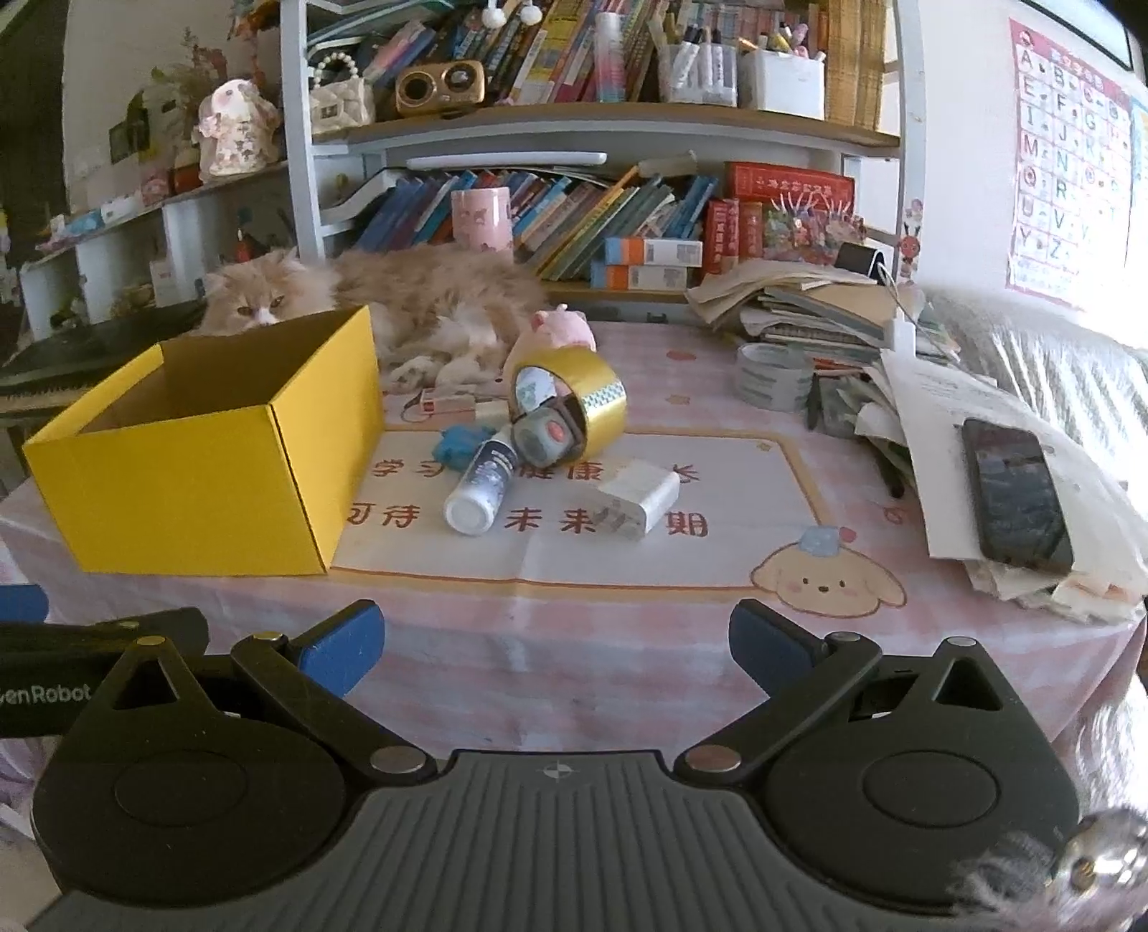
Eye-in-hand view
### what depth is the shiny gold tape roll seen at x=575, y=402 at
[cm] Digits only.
38.7

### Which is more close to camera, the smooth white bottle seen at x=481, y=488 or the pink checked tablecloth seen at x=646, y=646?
pink checked tablecloth

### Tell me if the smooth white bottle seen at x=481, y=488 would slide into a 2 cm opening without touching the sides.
no

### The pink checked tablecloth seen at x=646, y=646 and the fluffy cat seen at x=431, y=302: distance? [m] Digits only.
0.483

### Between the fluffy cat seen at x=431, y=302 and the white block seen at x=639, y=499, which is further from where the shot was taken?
fluffy cat

